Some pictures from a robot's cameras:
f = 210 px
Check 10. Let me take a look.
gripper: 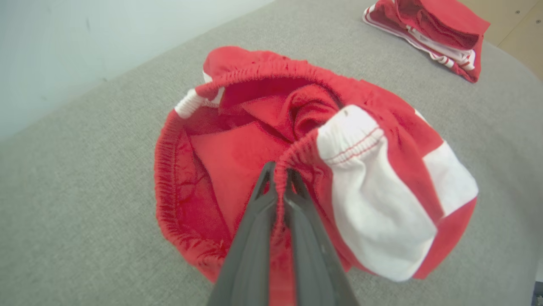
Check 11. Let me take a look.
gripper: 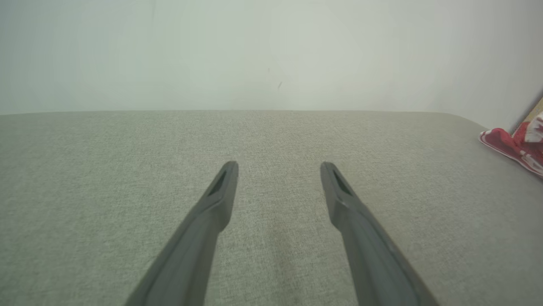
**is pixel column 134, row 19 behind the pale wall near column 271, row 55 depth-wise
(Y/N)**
N

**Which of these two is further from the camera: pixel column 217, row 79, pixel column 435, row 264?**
Of the pair pixel column 217, row 79 and pixel column 435, row 264, the one farther out is pixel column 217, row 79.

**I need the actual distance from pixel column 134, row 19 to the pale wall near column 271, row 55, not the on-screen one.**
The estimated distance from the pale wall near column 271, row 55 to pixel column 134, row 19 is 281 millimeters.

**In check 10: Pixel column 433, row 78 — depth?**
The camera is separated from pixel column 433, row 78 by 258 millimeters.

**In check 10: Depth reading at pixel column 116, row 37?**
The distance between the lens and pixel column 116, row 37 is 345 millimeters.

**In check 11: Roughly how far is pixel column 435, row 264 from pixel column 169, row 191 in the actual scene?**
A string stretched from pixel column 435, row 264 to pixel column 169, row 191 would measure 222 millimeters.

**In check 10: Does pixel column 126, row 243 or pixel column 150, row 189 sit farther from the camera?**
Measured from the camera, the farther of pixel column 126, row 243 and pixel column 150, row 189 is pixel column 150, row 189.

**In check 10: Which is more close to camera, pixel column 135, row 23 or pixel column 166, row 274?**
Of pixel column 135, row 23 and pixel column 166, row 274, the camera is closer to pixel column 166, row 274.

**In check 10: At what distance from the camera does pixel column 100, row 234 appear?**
The camera sees pixel column 100, row 234 at a depth of 143 millimeters.

